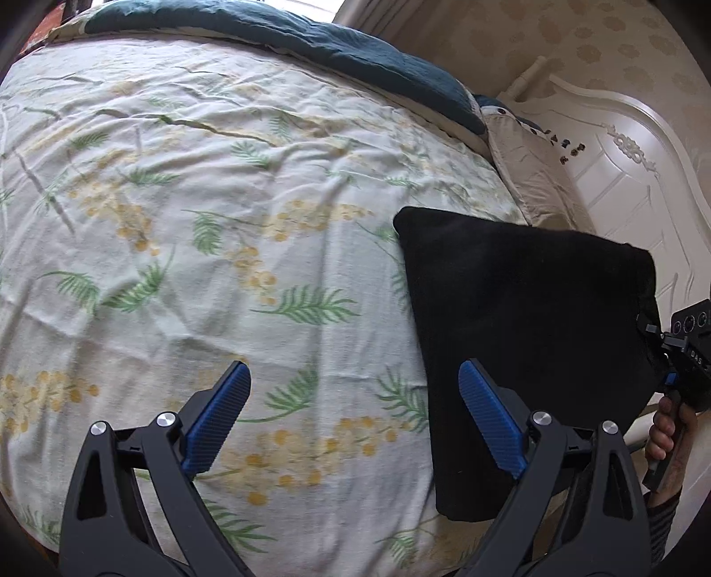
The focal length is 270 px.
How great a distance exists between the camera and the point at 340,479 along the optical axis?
11.9 centimetres

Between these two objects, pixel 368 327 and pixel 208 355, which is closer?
pixel 208 355

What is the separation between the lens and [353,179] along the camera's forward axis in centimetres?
26.9

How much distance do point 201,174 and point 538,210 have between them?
0.642 metres

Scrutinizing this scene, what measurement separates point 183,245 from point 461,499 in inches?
9.20

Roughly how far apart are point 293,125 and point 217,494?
13.78 inches

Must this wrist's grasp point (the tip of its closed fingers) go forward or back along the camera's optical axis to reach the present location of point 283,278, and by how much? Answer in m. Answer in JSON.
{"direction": "forward", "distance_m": 0.038}

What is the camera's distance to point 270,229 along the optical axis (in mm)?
185

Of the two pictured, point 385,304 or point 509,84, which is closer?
point 385,304

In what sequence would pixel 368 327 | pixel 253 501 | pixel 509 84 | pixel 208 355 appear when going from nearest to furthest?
pixel 253 501
pixel 208 355
pixel 368 327
pixel 509 84

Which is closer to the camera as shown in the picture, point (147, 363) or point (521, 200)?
point (147, 363)

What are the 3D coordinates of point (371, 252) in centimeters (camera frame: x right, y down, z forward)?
(1.4, -2.8, 22.1)

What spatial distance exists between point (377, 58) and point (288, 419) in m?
0.753

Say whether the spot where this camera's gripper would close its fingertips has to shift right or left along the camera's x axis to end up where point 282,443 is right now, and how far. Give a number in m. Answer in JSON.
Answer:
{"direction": "left", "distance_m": 0.035}

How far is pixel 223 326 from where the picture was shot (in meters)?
0.134

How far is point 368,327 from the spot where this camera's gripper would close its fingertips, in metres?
0.052

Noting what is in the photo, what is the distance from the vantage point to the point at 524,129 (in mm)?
661

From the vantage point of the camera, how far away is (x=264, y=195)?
19.9cm

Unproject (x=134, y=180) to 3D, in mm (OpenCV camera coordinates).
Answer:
(-160, -78, 140)

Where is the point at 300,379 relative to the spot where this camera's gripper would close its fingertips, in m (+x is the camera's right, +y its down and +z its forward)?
(-0.029, 0.015, 0.010)

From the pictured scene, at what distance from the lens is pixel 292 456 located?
0.116 meters

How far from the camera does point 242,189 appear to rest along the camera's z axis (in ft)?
0.620

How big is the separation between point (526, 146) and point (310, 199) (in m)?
0.720

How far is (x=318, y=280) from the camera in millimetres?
182

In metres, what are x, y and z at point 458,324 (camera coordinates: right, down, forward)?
(0.075, 0.026, 0.185)

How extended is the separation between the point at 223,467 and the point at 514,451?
0.120m

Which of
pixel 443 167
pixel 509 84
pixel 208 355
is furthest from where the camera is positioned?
pixel 509 84
